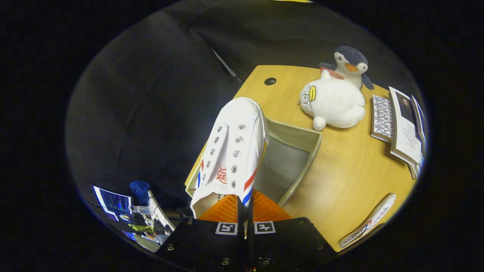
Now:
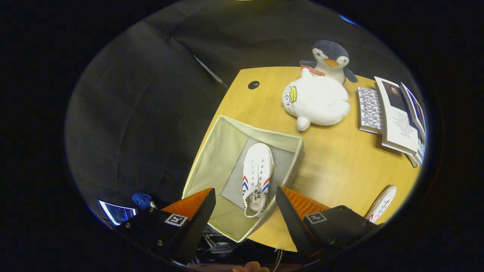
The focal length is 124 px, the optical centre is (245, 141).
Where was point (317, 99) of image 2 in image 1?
[335, 101]
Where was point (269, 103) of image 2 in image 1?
[285, 100]
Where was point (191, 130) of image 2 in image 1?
[199, 122]
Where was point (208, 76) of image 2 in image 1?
[223, 70]
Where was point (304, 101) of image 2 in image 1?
[322, 101]
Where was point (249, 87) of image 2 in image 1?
[265, 83]
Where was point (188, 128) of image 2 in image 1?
[197, 119]
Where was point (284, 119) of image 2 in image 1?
[299, 118]
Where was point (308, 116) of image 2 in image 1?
[325, 116]
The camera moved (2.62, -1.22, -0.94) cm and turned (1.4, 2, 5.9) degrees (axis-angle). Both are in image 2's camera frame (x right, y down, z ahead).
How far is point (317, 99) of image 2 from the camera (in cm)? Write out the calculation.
Same point in image 1: (335, 101)
Lens distortion: too large to triangulate
Depth ~ 24.8 cm
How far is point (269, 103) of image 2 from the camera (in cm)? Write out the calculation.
Same point in image 1: (285, 100)
Lens distortion: too large to triangulate
Depth ~ 44.1 cm
